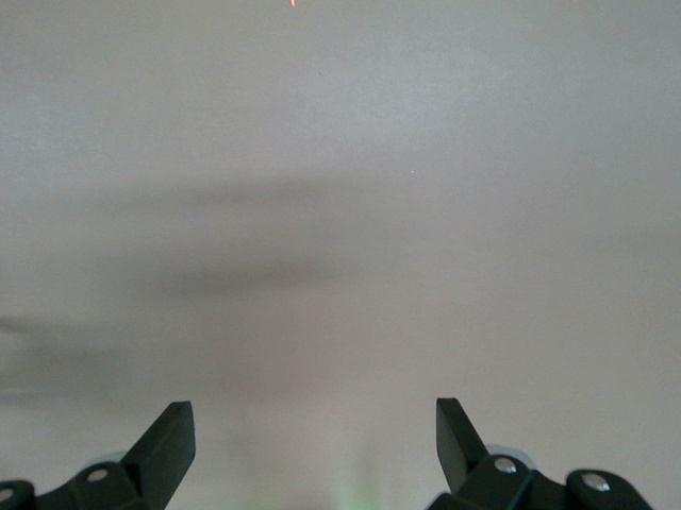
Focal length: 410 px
Find the distance between pixel (82, 304) and the camera. Give it in millimeters. 535 mm
How far from pixel (94, 477) is pixel (243, 373)? Give it in millimeters. 483 mm
Which is nearer to the camera, would you say: pixel (662, 186) or pixel (144, 446)? pixel (144, 446)
which is deeper pixel (94, 477) or pixel (583, 232) pixel (583, 232)
If you stretched a string from pixel (583, 232) straight to pixel (144, 446), how long would it be? Give it in millimeters. 545 mm
How far from the camera would you say pixel (243, 373) is? Give it in millimeters. 567 mm
What's the depth to pixel (337, 302)? Give it in millimeters. 539 mm
